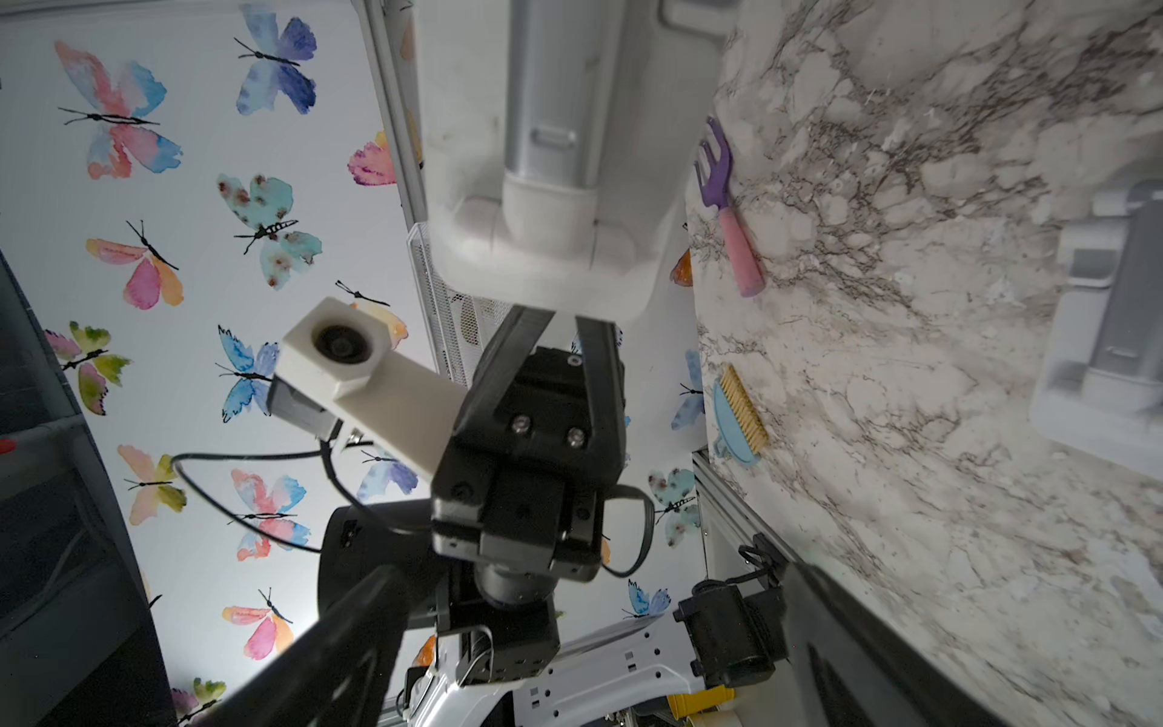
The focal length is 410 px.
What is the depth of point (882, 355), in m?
0.31
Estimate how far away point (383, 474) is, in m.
0.68
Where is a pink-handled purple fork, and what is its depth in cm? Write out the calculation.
Position in the image: (712, 188)
Edge pixels: (707, 143), (748, 297)
Size in pixels = √((748 − 707)² + (297 − 143)²) = 159 px
True size ≈ 19.1 cm
Depth = focal length × true size / size in pixels = 410 × 19.1 / 159 = 49.3 cm
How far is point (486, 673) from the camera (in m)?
0.24
